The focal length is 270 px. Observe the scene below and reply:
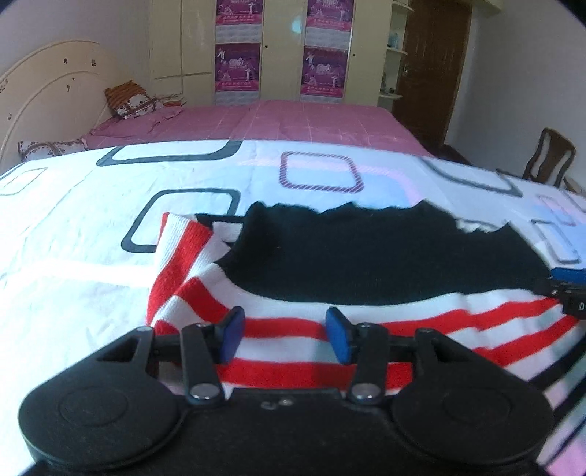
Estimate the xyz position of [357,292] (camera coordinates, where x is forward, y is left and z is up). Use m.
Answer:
(0.184, -0.049, -0.030)

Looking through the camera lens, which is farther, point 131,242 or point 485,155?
point 485,155

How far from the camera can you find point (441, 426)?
0.043 meters

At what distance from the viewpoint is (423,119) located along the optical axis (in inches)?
106.23

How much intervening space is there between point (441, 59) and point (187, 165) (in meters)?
3.340

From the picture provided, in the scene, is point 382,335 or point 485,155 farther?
point 485,155

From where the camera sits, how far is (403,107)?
260.5 centimetres

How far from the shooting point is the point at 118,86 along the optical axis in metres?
1.321

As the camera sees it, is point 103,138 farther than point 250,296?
Yes

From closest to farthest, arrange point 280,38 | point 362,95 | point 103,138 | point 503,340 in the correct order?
point 503,340 < point 103,138 < point 280,38 < point 362,95

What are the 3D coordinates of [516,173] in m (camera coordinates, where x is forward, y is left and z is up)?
(1.825, -2.173, 0.724)

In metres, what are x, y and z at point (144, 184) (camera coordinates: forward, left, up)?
(0.310, 0.184, 0.083)

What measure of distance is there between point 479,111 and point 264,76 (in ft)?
7.803

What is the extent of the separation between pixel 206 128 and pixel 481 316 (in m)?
1.449

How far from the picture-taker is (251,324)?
16.4 cm

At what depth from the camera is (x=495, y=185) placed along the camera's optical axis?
416mm

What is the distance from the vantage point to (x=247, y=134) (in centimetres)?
113.1

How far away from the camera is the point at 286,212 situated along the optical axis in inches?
9.67

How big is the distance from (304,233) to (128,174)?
27.6cm

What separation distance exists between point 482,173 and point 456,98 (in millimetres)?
3126

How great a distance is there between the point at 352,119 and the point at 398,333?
59.80 inches

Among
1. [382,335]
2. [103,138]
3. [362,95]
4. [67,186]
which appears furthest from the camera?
[362,95]

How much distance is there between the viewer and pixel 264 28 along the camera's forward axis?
170.8cm
